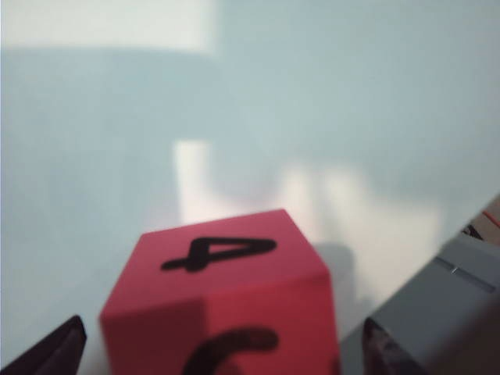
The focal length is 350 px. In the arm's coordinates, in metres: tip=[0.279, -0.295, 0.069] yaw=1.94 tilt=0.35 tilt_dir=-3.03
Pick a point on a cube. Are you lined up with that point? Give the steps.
Cube: at (223, 300)
Spot straight below the gripper: (222, 330)
Gap right in the image ≈ 0.000 m
Gap up in the image ≈ 0.016 m
Image right, in the arm's axes = (cos(yaw), sin(yaw)) = (cos(1.94), sin(1.94)) = (-0.361, 0.933)
Image up, in the arm's axes = (-sin(yaw), cos(yaw)) = (-0.933, -0.361)
Move = gap right × image right + gap up × image up = 0.000 × (-0.361, 0.933) + 0.016 × (-0.933, -0.361) = (-0.015, -0.006) m
Target = tip + move = (0.279, -0.295) + (-0.015, -0.006) = (0.264, -0.301) m
Length of the move = √((-0.015)² + (-0.006)²) = 0.016 m
Lined up (within 0.02 m)? 0.016 < 0.02, so yes
